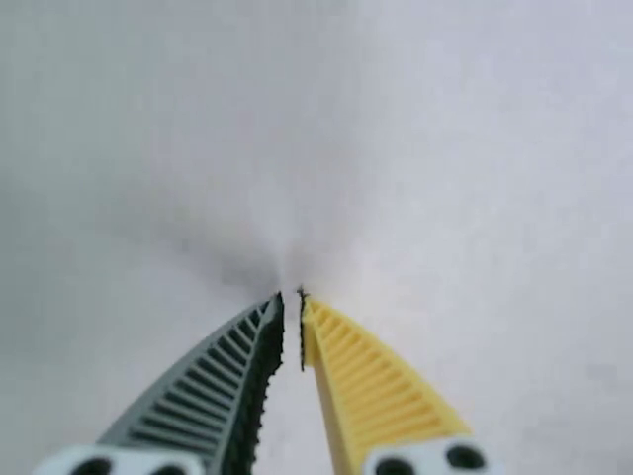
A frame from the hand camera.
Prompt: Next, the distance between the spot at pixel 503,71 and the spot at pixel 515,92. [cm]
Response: Estimated: 0.7 cm.

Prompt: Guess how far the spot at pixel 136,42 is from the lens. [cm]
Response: Estimated at 12.3 cm.

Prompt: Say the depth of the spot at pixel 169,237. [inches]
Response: The depth is 5.5 in.

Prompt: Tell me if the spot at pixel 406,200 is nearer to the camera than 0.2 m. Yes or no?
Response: Yes.

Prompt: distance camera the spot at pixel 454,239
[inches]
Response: Approximately 5.5 in.

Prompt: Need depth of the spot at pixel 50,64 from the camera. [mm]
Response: The depth is 125 mm.

